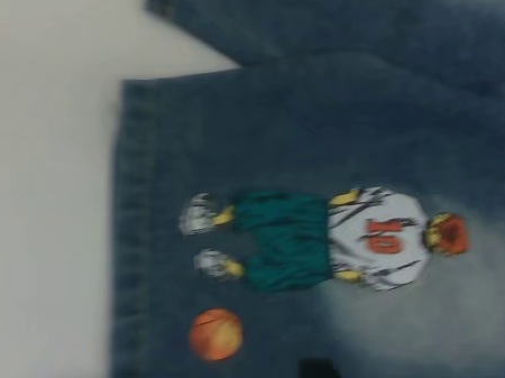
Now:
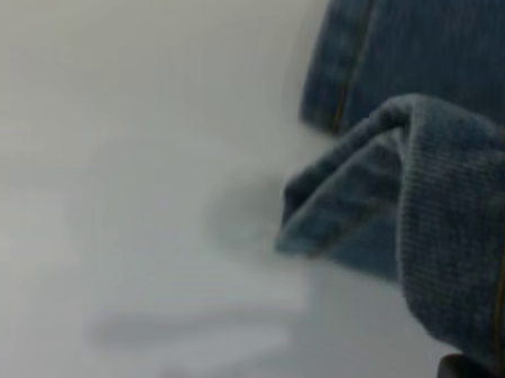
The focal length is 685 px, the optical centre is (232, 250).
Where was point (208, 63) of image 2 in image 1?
[134, 14]
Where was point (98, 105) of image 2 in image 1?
[70, 30]
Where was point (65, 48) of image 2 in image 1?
out of view
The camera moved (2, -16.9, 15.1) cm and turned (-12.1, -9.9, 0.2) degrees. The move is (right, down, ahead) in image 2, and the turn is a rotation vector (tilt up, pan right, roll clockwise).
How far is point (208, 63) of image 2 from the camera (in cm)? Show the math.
In image 1: (134, 14)
Lens distortion: small
With the camera's turn undone = (134, 14) rotated by (12.1, 9.9, -0.2) degrees = (248, -160)
Disparity in y = -160 - 63 = -223 px
Pixels from centre = -160 - 250 = -410 px
Depth = (focal length * move down - pixels from centre * move ahead) / disparity = (685 * (-16.9) - (-410) * 15.1) / (-223) = (-11576.5 - (-6191)) / (-223) = -5385.5 / (-223) = 24.2 cm
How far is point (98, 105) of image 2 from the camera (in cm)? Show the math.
In image 1: (70, 30)
Lens distortion: small
With the camera's turn undone = (70, 30) rotated by (12.1, 9.9, -0.2) degrees = (181, -135)
Disparity in y = -135 - 105 = -240 px
Pixels from centre = -135 - 250 = -385 px
Depth = (focal length * move down - pixels from centre * move ahead) / disparity = (685 * (-16.9) - (-385) * 15.1) / (-240) = (-11576.5 - (-5813.5)) / (-240) = -5763 / (-240) = 24.0 cm
